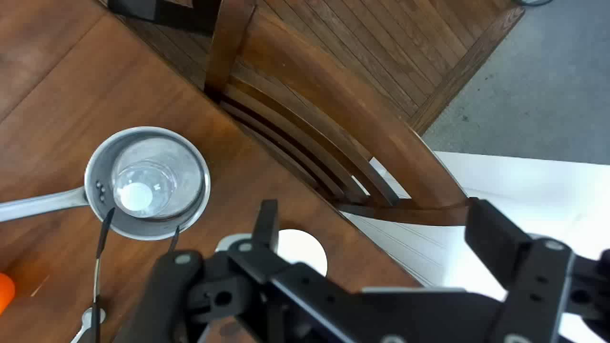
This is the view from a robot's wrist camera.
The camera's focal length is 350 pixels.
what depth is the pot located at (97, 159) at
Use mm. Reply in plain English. The pot located at (97, 159) is at a depth of 462 millimeters.
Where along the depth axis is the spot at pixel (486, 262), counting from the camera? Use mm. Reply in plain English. The camera is separated from the spot at pixel (486, 262) by 143 millimeters.
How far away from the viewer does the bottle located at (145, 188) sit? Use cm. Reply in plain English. The range from the camera to the bottle located at (145, 188) is 36.7 centimeters.
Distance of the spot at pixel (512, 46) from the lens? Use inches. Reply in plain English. The z-distance from the camera to the spot at pixel (512, 46) is 66.7 inches.
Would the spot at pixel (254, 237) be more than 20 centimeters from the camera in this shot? no
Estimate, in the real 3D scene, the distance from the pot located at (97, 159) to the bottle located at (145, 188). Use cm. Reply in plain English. The segment joining the pot located at (97, 159) and the bottle located at (145, 188) has a length of 14.7 centimeters.
